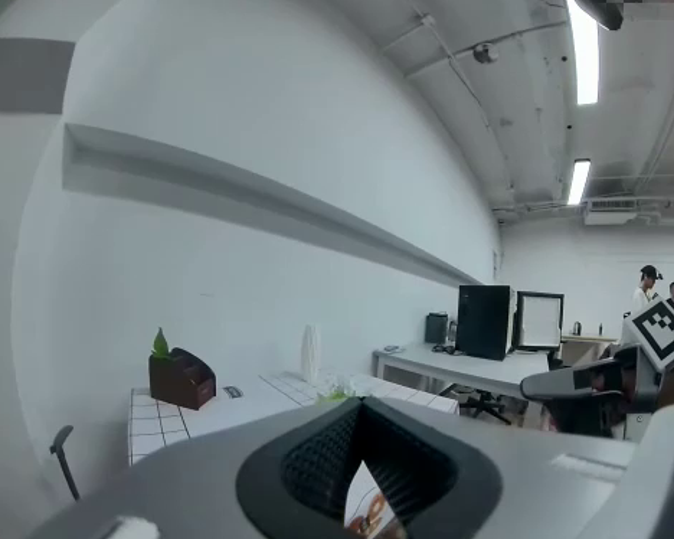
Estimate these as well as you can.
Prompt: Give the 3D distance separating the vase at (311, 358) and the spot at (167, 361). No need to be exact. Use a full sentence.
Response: The segment joining the vase at (311, 358) and the spot at (167, 361) has a length of 44 centimetres.

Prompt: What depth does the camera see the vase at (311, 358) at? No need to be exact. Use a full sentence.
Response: In this image, the depth of the vase at (311, 358) is roughly 72 centimetres.

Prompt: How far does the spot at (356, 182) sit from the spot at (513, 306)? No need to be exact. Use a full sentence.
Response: The direct distance between the spot at (513, 306) and the spot at (356, 182) works out to 131 centimetres.

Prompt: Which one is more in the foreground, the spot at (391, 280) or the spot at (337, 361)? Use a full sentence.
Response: Of the spot at (391, 280) and the spot at (337, 361), the camera is closer to the spot at (337, 361).

